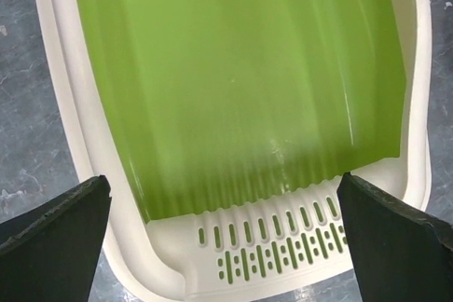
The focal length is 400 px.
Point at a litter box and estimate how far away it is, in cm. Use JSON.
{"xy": [235, 20], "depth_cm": 39.5}
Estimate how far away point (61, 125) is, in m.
0.37
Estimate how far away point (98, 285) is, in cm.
38.3
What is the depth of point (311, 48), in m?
0.41
